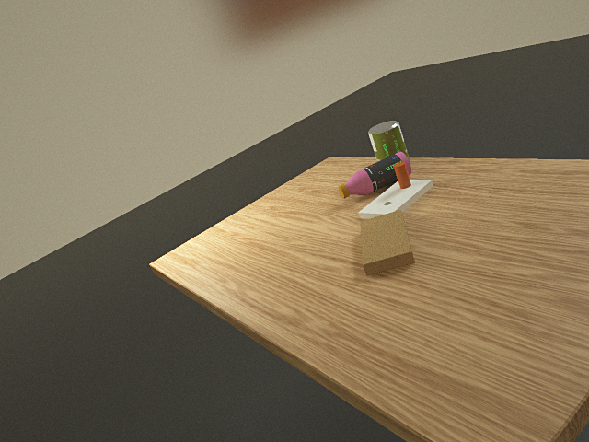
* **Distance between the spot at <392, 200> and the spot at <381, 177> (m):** 0.102
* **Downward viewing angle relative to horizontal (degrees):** 21
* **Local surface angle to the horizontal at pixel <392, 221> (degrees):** 0
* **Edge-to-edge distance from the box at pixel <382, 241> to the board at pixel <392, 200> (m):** 0.008
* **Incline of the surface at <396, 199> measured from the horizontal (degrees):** 1
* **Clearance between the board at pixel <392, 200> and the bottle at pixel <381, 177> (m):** 0.015
